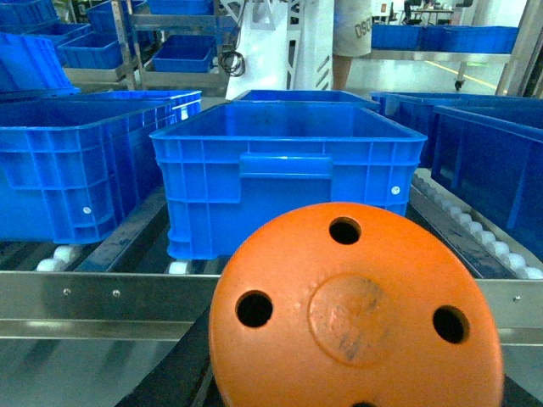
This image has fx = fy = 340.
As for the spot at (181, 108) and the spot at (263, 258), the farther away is the spot at (181, 108).
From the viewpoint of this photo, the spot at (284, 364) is 6.6 centimeters away.
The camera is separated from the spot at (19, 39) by 98.8 centimeters.
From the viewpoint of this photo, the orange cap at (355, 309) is 7.0 centimeters away.
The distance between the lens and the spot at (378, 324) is 6.8 centimeters.
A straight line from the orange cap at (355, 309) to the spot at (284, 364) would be 1.8 centimeters long.
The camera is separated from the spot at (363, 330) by 6.8 centimeters.
